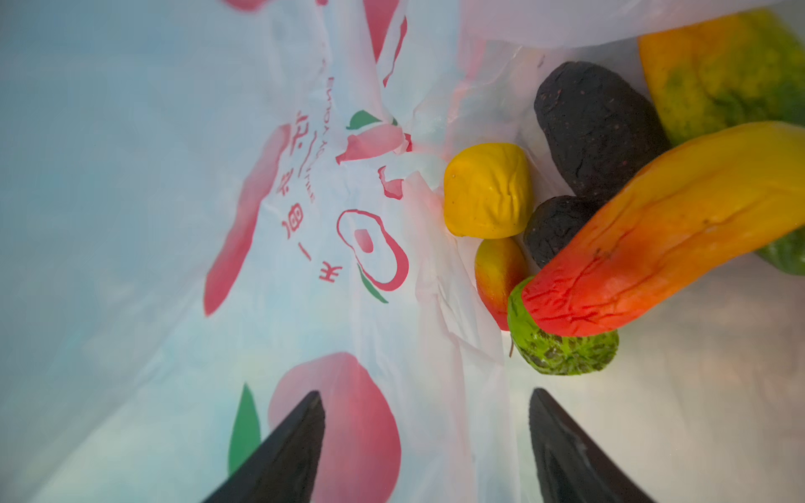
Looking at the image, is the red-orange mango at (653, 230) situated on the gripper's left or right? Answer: right
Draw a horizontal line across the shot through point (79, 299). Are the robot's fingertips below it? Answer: yes
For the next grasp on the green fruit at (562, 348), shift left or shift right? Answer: right
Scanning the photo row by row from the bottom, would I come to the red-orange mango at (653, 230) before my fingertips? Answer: no
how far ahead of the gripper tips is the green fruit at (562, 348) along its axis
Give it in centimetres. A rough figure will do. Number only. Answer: 7
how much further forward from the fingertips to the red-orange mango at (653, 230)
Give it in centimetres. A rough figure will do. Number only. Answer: 3
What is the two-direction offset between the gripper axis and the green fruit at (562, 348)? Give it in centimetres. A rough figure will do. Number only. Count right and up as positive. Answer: (9, -4)
